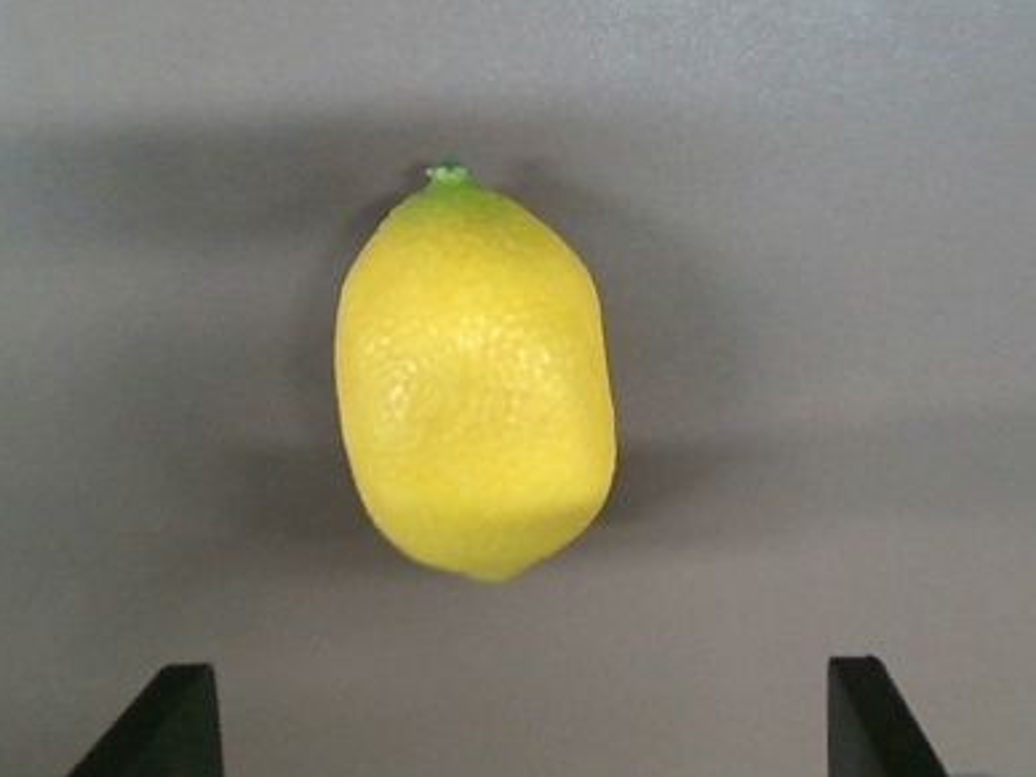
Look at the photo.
Operator: Quick one: is the lemon under 7.5 cm wide?
Robot: Yes
Operator: What length does the lemon have? I need it in cm. No need to be exact.
Robot: 9 cm
